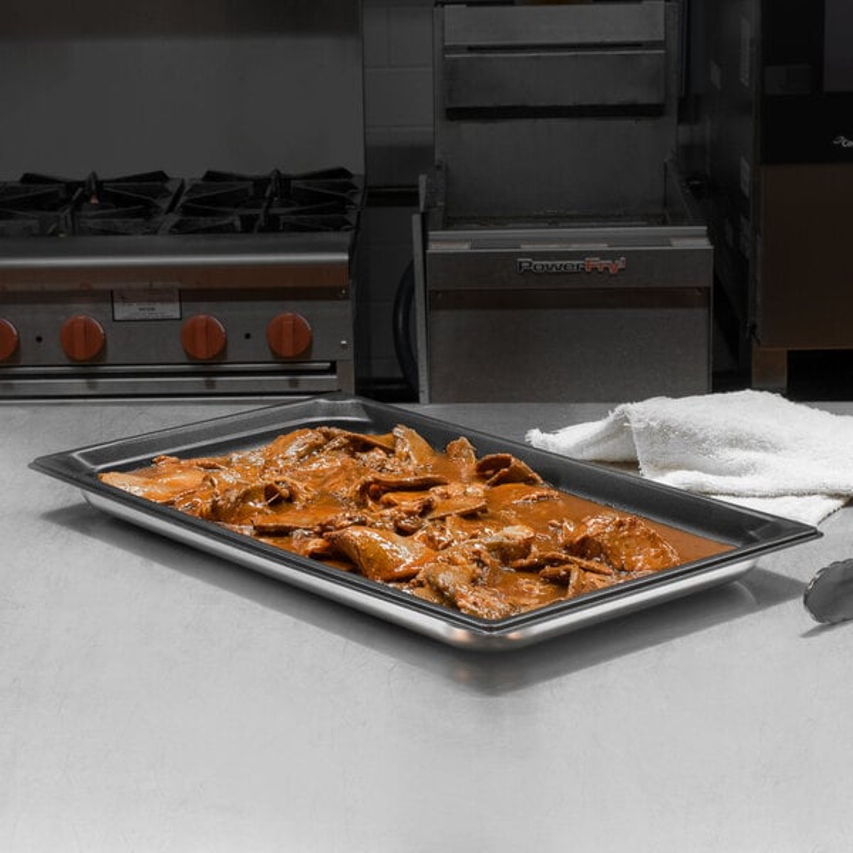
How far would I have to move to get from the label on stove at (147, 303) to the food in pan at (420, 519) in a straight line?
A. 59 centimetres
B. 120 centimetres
B
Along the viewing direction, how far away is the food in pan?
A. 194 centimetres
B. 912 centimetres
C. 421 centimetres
A
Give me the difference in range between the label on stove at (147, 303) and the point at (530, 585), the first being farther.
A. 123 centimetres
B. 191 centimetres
A
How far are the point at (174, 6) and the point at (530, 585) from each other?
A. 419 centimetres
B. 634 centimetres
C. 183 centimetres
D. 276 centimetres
C
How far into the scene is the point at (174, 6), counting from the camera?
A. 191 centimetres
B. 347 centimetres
B
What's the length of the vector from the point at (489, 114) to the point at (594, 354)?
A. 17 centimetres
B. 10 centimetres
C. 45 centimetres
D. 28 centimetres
C
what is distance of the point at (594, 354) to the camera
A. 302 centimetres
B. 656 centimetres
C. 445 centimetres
A
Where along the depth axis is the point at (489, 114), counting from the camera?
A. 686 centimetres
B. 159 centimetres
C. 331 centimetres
C
